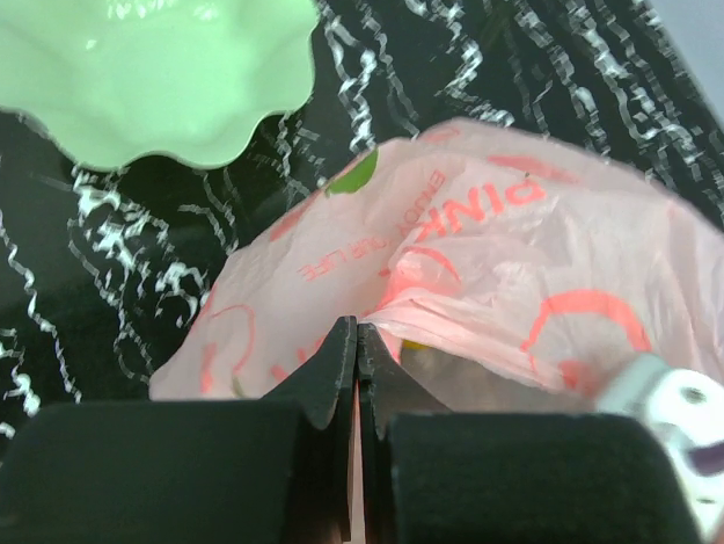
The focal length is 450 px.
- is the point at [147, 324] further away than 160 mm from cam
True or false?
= true
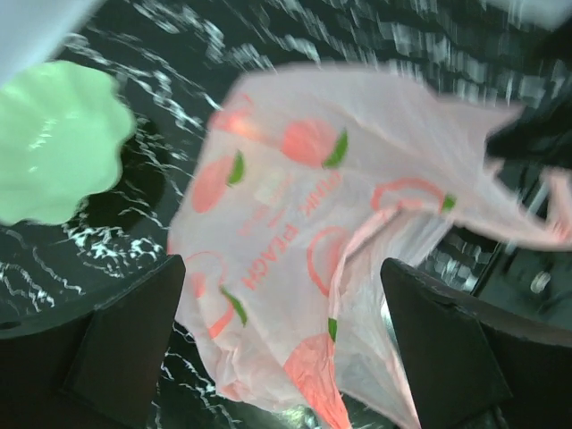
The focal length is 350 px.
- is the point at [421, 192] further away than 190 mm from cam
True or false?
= true
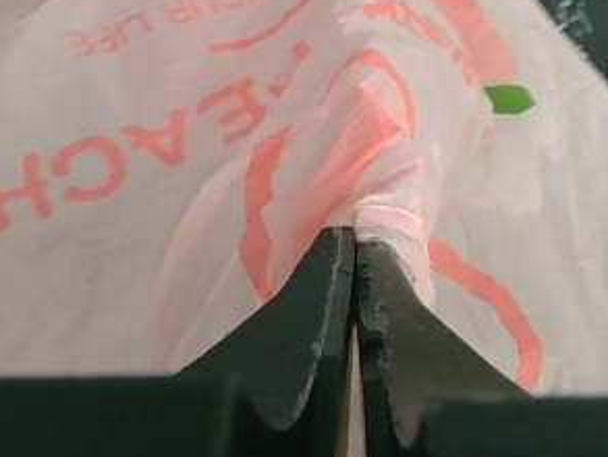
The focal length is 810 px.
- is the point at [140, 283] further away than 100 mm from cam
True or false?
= true
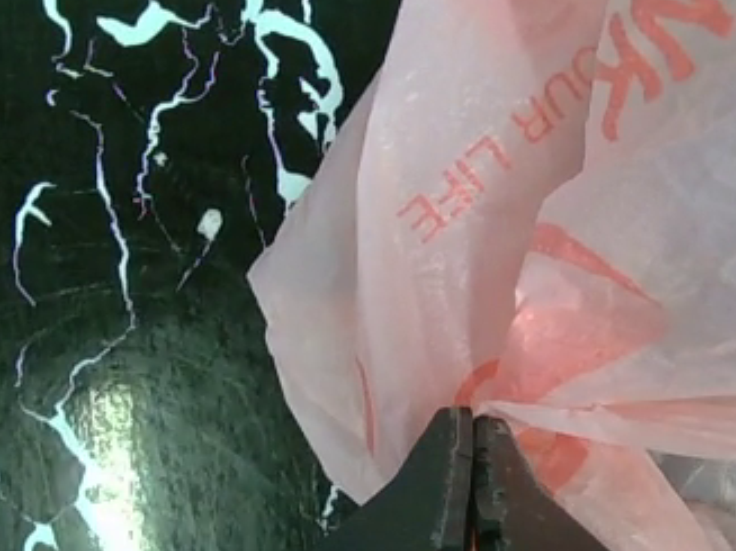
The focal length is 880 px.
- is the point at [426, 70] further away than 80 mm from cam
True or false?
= true
